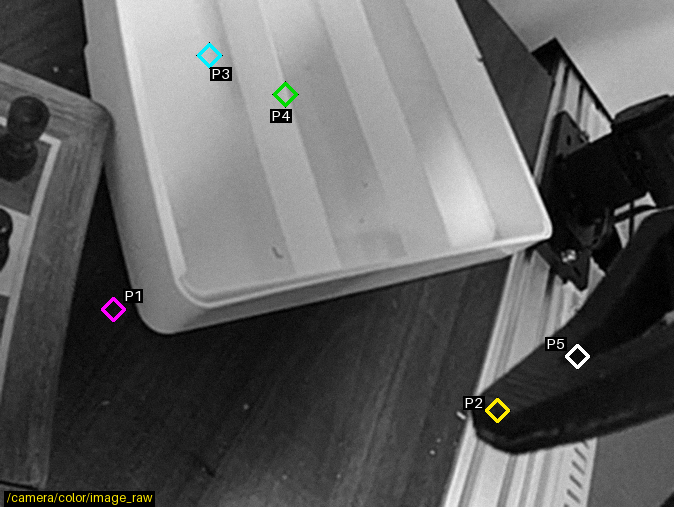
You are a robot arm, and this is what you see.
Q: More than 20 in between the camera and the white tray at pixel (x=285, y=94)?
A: no
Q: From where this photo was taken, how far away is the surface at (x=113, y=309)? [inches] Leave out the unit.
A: 8.8
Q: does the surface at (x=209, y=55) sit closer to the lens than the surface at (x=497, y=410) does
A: no
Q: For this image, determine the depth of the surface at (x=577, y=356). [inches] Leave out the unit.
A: 3.6
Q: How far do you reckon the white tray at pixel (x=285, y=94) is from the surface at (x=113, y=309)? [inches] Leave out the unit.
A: 5.0
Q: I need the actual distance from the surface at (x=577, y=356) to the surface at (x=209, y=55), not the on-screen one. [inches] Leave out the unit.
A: 10.3
